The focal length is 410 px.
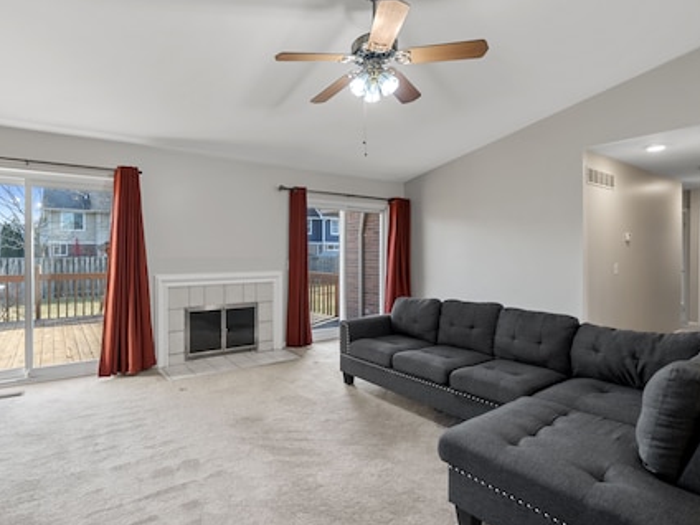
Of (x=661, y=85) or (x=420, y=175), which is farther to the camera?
(x=420, y=175)

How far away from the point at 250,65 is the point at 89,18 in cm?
109

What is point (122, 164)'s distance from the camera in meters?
3.91

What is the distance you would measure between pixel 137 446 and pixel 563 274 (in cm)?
451

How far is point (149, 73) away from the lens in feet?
9.38

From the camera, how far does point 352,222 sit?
649cm

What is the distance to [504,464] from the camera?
179 cm

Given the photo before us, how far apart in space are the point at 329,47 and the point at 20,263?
11.1 feet

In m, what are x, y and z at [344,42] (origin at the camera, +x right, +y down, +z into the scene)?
(-0.07, -1.58, 2.97)

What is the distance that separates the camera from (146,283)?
3.94 metres

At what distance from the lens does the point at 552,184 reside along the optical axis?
5.00m

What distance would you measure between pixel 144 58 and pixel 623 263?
561 cm

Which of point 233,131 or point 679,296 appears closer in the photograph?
point 233,131

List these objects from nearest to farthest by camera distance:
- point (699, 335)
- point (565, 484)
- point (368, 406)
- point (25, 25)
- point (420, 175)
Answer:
point (565, 484) < point (25, 25) < point (699, 335) < point (368, 406) < point (420, 175)

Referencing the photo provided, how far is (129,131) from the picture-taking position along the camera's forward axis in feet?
12.0

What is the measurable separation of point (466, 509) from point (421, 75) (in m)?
3.12

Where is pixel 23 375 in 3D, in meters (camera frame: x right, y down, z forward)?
(-3.08, 1.07, 3.48)

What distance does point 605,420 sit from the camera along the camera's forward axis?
2.26 metres

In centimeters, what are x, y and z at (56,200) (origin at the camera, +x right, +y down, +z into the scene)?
(-289, -61, 367)

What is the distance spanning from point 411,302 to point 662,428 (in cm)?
256

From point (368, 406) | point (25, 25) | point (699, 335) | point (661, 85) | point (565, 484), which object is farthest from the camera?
point (661, 85)

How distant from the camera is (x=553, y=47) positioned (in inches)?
141

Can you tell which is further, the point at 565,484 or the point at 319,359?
the point at 319,359
